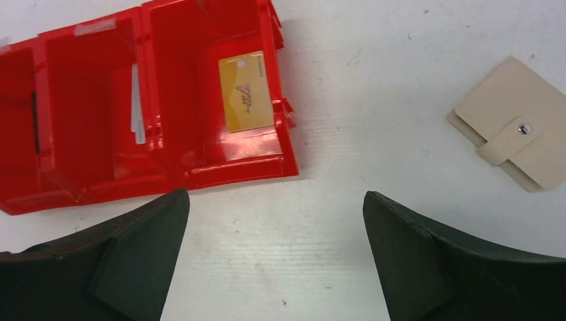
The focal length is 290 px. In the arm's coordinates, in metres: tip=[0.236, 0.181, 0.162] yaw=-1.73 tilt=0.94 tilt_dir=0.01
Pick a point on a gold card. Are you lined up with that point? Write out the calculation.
Gold card: pixel (248, 108)
Going straight down, the gripper lands at: (309, 184)
Gap right in the image ≈ -0.068 m
Gap up in the image ≈ 0.083 m
Image right, in the arm's axes = (cos(yaw), sin(yaw)) = (cos(-1.73), sin(-1.73)) = (-0.159, -0.987)
Image up, in the arm's axes = (-sin(yaw), cos(yaw)) = (0.987, -0.159)
Move = gap right × image right + gap up × image up = -0.068 × (-0.159, -0.987) + 0.083 × (0.987, -0.159) = (0.093, 0.054) m
Target = tip + move = (0.236, 0.181) + (0.093, 0.054) = (0.329, 0.235) m
Length of the move = √(0.093² + 0.054²) = 0.108 m
Lined up (within 0.02 m)? 0.108 ≥ 0.02, so no
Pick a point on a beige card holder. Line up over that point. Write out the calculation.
Beige card holder: pixel (510, 116)
Going straight down, the gripper lands at: (309, 184)
Gap right in the image ≈ 0.184 m
Gap up in the image ≈ 0.064 m
Image right, in the arm's axes = (cos(yaw), sin(yaw)) = (cos(-1.73), sin(-1.73)) = (-0.159, -0.987)
Image up, in the arm's axes = (-sin(yaw), cos(yaw)) = (0.987, -0.159)
Move = gap right × image right + gap up × image up = 0.184 × (-0.159, -0.987) + 0.064 × (0.987, -0.159) = (0.034, -0.192) m
Target = tip + move = (0.236, 0.181) + (0.034, -0.192) = (0.270, -0.011) m
Length of the move = √(0.034² + (-0.192)²) = 0.195 m
Lined up to begin with (within 0.02 m)? 0.195 ≥ 0.02, so no
